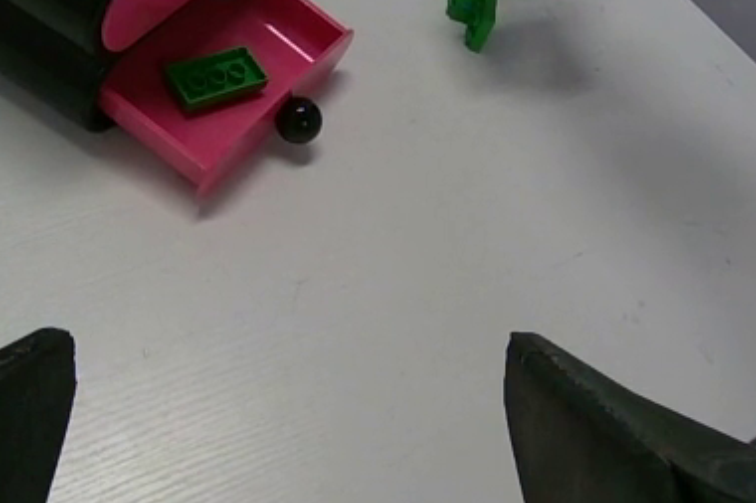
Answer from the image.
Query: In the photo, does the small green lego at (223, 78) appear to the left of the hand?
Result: yes
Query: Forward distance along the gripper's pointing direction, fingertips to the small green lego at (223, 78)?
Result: ~0.333m
